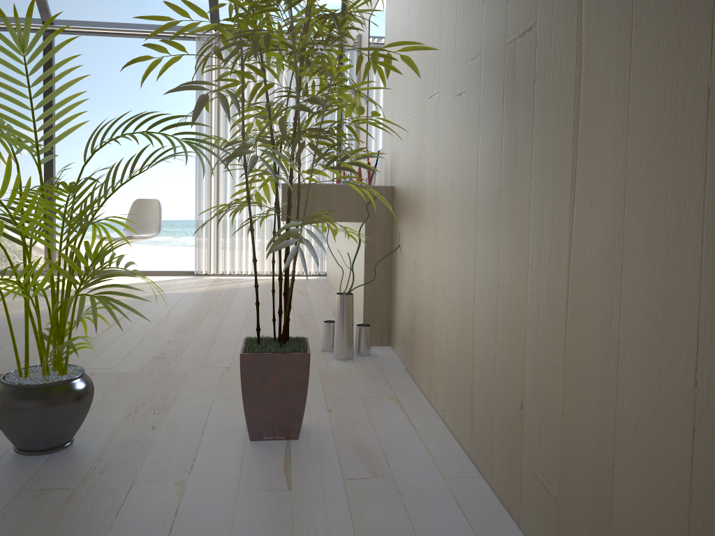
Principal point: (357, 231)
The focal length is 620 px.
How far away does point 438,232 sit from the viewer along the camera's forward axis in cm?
211

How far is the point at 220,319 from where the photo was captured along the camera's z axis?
3540 mm

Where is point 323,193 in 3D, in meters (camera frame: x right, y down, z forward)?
(-0.16, -0.18, 2.91)

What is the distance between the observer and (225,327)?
11.0 ft

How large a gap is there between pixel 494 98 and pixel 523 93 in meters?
0.19

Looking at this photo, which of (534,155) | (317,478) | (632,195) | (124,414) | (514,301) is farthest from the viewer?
(124,414)

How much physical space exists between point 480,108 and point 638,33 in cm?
74

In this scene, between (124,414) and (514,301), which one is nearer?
(514,301)

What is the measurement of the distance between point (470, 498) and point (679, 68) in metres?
1.09

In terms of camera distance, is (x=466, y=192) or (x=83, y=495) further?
(x=466, y=192)

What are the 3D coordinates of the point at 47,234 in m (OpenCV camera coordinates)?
(-0.84, 0.01, 1.67)

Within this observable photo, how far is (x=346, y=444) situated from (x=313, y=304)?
2.33 metres

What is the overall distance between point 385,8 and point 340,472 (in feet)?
8.02

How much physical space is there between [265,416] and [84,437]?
1.77ft

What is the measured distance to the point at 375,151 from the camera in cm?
355

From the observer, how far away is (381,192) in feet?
9.67

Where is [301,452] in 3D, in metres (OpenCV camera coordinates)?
(-0.16, 0.62, 1.73)

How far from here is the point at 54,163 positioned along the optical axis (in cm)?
525

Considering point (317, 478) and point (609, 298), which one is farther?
point (317, 478)

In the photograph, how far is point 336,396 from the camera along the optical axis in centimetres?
222

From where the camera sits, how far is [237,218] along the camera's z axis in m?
5.33

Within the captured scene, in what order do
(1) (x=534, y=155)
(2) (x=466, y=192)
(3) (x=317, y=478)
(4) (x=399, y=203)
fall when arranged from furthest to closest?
1. (4) (x=399, y=203)
2. (2) (x=466, y=192)
3. (3) (x=317, y=478)
4. (1) (x=534, y=155)

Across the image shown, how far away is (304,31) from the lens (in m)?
1.82
